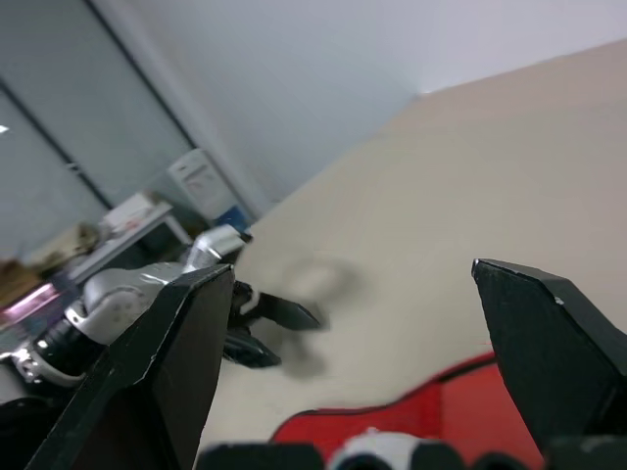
What's the camera-distance offset of the spot at pixel (321,397) beyond the spot at pixel (531,394)?
22.4cm
Is the spot at pixel (108,293) less than 19cm away from where the picture was taken?
No
What's the camera depth reading for the spot at pixel (331,282)?
42.8cm
Tell me the distance between the spot at pixel (531,394) and the spot at pixel (207,393).
6.6cm
How far does the camera sit from the spot at pixel (323,350)?
34.7cm
Give me the range from the camera to the spot at pixel (211,398).
8.3cm
Distance of the spot at pixel (207,393) from camera < 20cm?
Yes
